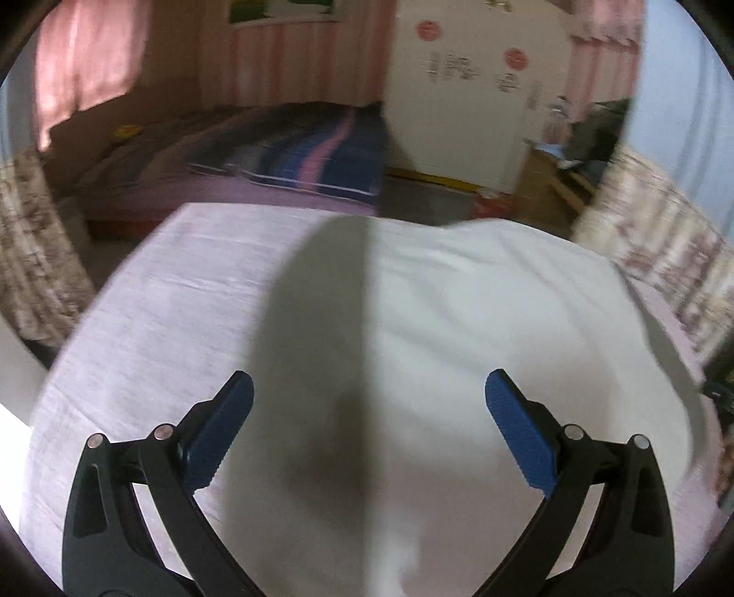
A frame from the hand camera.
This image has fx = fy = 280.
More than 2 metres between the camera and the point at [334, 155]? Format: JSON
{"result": false}
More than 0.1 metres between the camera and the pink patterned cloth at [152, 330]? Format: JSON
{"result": true}
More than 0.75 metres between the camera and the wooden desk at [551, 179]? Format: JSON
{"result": true}
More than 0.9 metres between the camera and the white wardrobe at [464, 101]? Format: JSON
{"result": true}
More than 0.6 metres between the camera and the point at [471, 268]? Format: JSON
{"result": false}
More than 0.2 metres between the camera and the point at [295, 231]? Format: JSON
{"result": true}
